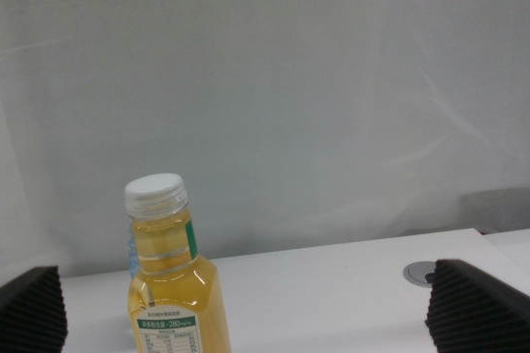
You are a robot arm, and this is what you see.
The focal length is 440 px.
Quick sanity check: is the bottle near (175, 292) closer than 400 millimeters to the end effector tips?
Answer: Yes
